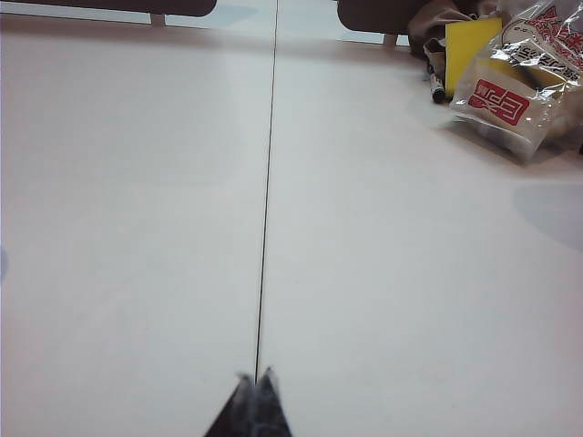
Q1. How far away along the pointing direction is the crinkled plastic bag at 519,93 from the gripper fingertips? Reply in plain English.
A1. The axial distance from the jaws to the crinkled plastic bag at 519,93 is 36.6 centimetres.

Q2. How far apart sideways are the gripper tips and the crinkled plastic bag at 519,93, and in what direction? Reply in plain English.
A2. Lining my fingers up with the crinkled plastic bag at 519,93 takes a sideways move of 22.6 centimetres to the right.

